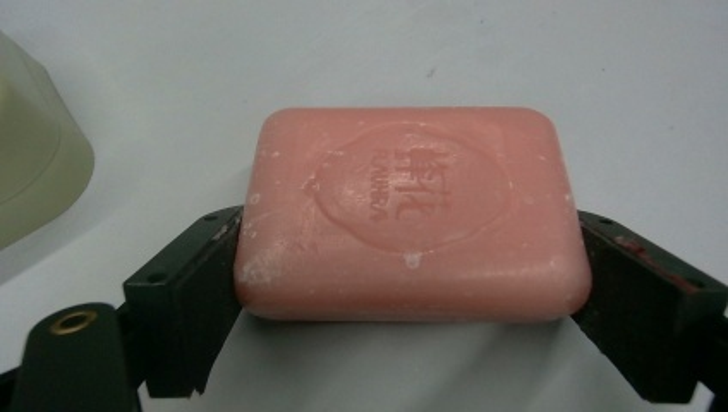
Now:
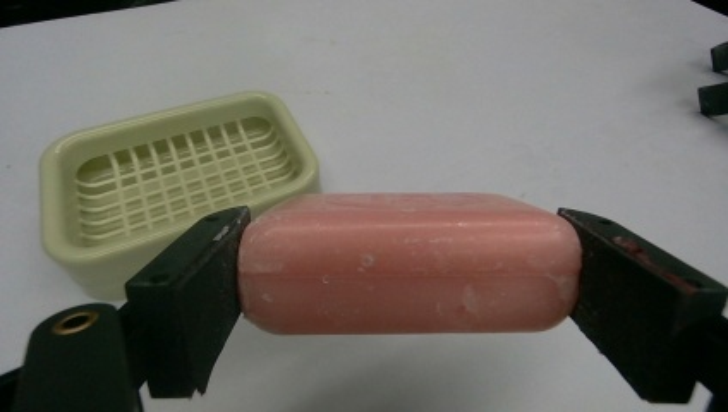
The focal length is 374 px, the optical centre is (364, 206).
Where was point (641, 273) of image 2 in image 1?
on the gripper
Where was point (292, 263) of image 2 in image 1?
moved
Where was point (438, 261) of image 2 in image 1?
moved
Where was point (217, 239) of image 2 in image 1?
on the gripper
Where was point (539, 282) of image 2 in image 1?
moved
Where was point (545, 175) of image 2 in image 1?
[469, 34]
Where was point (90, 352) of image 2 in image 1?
on the gripper
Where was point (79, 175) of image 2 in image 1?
out of view
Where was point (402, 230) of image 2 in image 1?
moved
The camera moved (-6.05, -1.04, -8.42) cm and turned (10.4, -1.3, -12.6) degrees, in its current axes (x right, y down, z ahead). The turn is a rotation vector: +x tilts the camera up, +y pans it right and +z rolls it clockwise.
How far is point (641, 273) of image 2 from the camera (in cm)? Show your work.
Same point in image 1: it moves with the camera, so can't triangulate
Estimated depth: about 6.7 cm
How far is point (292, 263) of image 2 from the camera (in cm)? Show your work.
Same point in image 1: it moved, so can't triangulate
Estimated depth: about 7.4 cm
